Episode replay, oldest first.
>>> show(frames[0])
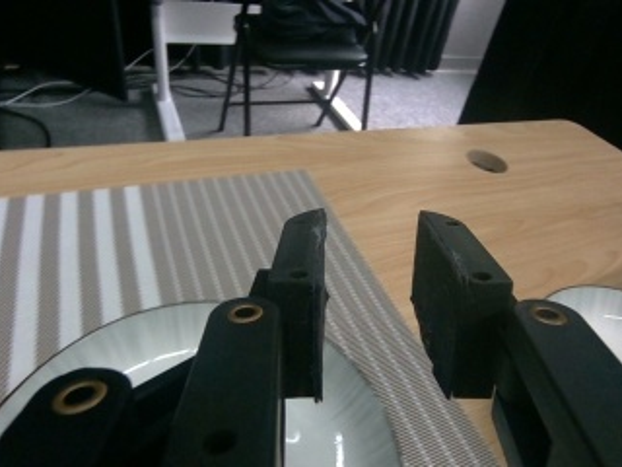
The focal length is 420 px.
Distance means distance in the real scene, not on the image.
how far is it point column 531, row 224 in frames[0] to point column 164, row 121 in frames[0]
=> 149.5 centimetres
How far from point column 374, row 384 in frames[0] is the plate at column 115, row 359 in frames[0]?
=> 14.5 centimetres
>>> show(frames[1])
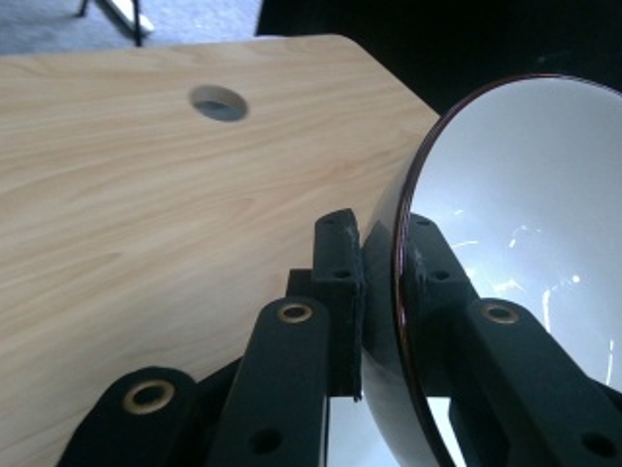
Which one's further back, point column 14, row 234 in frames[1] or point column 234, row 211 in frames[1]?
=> Point column 234, row 211 in frames[1]
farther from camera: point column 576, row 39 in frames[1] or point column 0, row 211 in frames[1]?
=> Point column 576, row 39 in frames[1]
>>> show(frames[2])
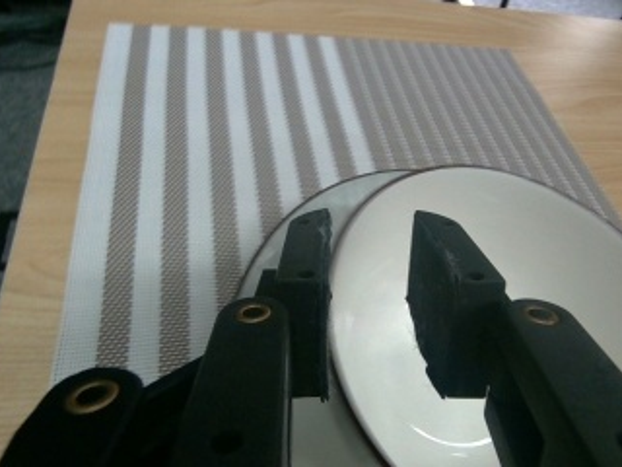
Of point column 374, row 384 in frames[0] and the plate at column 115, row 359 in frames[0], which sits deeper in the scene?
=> Point column 374, row 384 in frames[0]
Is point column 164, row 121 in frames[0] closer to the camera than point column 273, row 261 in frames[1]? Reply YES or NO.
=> NO
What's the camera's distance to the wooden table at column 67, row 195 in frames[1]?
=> 26.0 centimetres
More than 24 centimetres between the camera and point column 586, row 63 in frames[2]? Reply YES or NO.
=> YES
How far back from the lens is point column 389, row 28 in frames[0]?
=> 222.2 centimetres
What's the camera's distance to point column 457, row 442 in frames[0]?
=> 23.1 centimetres
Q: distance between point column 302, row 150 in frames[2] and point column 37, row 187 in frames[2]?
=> 13.1 centimetres
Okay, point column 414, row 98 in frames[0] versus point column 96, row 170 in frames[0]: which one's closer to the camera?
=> Point column 96, row 170 in frames[0]
